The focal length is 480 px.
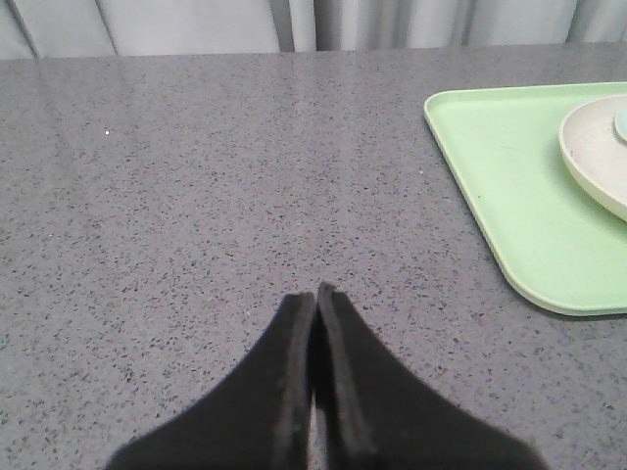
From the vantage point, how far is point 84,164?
410 mm

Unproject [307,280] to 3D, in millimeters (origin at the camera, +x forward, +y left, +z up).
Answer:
(303, 5, -43)

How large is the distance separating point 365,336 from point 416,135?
0.364 metres

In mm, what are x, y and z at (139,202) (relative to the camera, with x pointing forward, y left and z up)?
(369, 134, 8)

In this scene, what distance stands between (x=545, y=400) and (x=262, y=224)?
0.668 feet

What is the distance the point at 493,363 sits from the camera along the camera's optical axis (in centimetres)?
25.7

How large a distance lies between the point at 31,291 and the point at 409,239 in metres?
0.246

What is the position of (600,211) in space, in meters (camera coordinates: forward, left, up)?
(0.348, -0.205, 0.001)

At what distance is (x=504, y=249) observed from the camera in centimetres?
32.0

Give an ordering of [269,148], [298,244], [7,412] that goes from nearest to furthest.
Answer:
[7,412]
[298,244]
[269,148]

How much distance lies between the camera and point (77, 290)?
303 mm

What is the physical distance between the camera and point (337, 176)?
1.277ft

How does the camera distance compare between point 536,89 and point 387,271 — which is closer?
point 387,271

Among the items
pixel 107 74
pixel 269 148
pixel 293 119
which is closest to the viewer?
pixel 269 148

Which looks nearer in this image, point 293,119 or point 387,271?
point 387,271

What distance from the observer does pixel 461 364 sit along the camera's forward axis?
10.12 inches

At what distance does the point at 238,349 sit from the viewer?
26.6cm

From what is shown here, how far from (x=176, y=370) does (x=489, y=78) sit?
1.437 feet

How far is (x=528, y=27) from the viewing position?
1.917 ft

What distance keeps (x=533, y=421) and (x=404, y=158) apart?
0.231 meters

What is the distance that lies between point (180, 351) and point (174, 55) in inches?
16.66

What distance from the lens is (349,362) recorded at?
8.3 cm

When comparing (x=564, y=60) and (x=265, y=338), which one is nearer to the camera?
(x=265, y=338)
